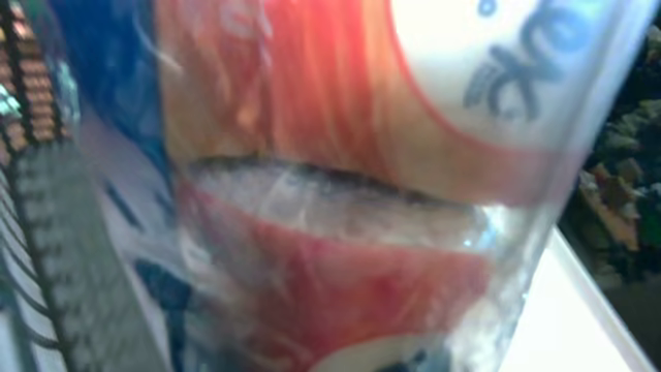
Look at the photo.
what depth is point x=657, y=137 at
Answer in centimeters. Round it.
approx. 212 centimeters
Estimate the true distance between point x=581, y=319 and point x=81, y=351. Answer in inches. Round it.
approx. 25 inches
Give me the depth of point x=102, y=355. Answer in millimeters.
approx. 384 millimeters
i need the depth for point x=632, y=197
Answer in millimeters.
approx. 2170 millimeters
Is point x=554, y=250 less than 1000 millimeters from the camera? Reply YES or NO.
YES
